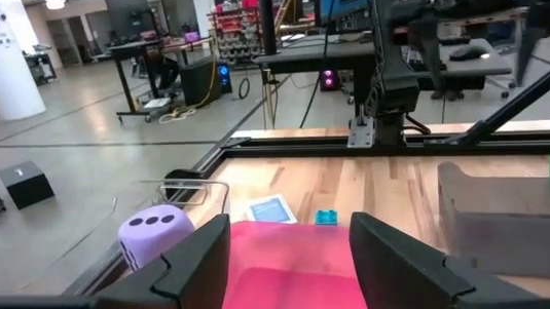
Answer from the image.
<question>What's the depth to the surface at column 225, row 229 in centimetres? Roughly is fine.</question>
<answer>9</answer>
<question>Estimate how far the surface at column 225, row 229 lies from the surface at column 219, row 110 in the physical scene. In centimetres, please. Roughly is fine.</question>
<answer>435</answer>
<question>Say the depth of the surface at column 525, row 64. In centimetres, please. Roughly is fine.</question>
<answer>33</answer>
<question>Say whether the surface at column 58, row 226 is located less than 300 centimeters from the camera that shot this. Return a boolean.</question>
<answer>true</answer>
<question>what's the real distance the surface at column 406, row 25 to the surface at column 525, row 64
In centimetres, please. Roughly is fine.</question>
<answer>12</answer>
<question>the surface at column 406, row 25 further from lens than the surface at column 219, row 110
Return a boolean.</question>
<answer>false</answer>
